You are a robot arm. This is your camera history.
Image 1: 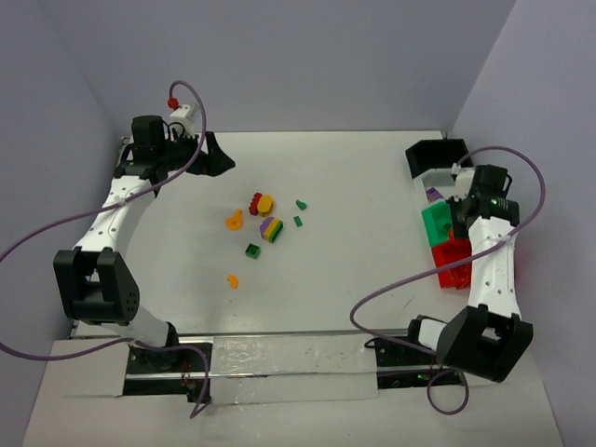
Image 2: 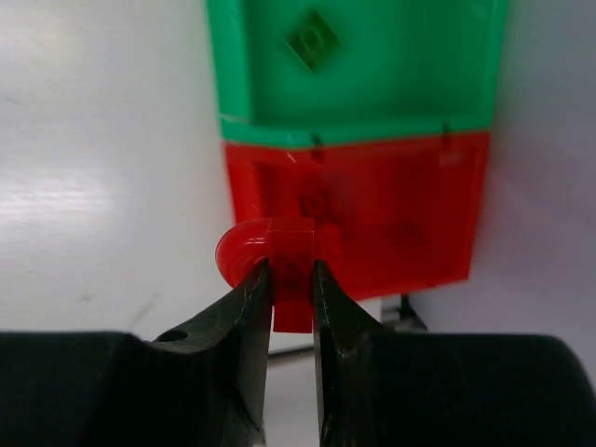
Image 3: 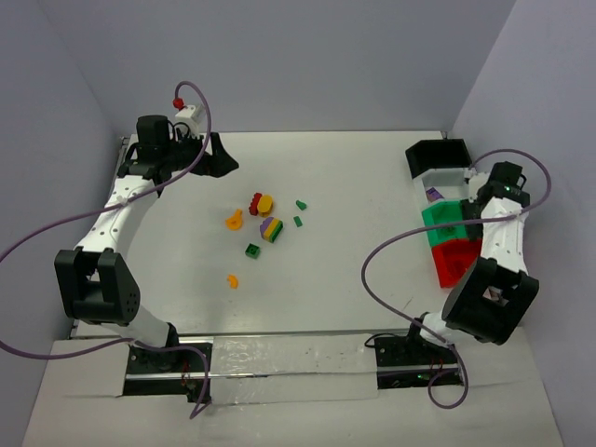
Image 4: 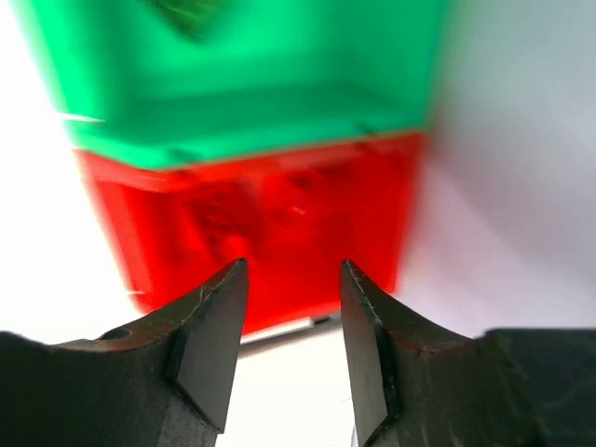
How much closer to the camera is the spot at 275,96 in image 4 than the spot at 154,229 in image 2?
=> 6.9 cm
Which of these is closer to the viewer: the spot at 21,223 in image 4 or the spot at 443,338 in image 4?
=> the spot at 443,338 in image 4
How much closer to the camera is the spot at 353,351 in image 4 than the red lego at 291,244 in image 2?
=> 4.1 cm
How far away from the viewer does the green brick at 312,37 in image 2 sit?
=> about 26.0 cm
